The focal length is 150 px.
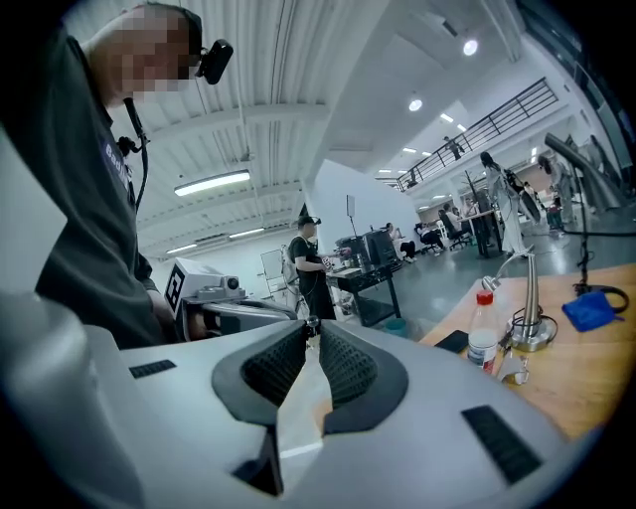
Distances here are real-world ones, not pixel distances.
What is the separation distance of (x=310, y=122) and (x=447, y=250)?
4545 millimetres

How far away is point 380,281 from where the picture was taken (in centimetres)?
144.8

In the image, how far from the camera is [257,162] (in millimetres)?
2210

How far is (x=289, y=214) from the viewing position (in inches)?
176.67

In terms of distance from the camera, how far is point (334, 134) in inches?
68.90

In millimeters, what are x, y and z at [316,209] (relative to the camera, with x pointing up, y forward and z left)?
(870, 3069, -17)

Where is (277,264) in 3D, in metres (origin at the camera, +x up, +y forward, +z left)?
(-0.448, 4.695, 1.210)

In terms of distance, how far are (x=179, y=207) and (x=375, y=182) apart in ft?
15.879

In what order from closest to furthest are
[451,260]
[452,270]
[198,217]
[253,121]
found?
[253,121]
[452,270]
[451,260]
[198,217]

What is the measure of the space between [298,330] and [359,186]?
13.060ft

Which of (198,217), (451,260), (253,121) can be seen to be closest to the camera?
(253,121)

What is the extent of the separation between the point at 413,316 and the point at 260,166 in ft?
10.544

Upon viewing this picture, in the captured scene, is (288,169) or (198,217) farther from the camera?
(198,217)

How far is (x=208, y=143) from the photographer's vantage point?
57.20 inches

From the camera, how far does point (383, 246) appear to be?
3346mm

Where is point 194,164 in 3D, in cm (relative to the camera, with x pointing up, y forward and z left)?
(127.6, 167.4, 179.0)

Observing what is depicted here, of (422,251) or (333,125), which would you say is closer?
(333,125)

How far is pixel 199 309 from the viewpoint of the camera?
0.146 m

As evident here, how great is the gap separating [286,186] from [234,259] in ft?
9.468

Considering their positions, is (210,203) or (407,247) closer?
(210,203)

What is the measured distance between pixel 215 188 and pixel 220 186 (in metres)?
0.112

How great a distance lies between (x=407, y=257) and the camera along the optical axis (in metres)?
3.469

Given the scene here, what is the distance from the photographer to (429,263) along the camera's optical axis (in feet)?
10.052
